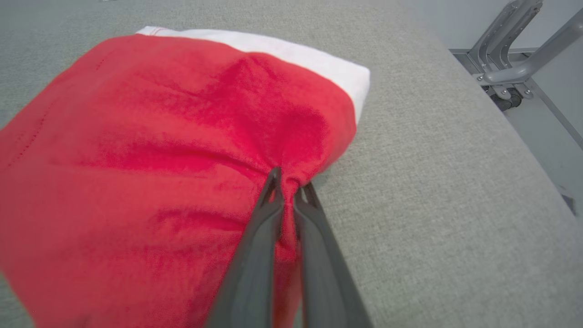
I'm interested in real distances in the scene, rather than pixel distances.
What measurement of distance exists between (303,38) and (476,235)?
0.200 m

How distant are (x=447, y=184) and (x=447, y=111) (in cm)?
6.9

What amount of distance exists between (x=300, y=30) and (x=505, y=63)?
88.0 centimetres

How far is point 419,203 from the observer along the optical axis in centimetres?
13.5

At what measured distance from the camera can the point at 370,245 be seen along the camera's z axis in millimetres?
121

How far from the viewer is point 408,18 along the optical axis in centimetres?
24.1

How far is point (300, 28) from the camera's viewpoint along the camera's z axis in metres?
0.207

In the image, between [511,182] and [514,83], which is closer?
[511,182]

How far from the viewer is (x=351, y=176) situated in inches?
5.46

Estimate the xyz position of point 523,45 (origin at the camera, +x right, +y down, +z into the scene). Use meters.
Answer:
(0.777, -0.385, 0.694)

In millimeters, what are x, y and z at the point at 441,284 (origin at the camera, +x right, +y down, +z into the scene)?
(82, 67, 117)

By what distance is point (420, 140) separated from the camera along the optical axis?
0.520 ft

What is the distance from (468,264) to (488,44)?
0.870m

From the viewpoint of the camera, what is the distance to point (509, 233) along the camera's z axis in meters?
0.137

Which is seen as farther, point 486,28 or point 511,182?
point 486,28

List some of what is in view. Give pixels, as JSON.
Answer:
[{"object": "caster", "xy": [502, 103]}]

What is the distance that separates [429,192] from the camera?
0.140m

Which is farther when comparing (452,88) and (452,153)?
(452,88)
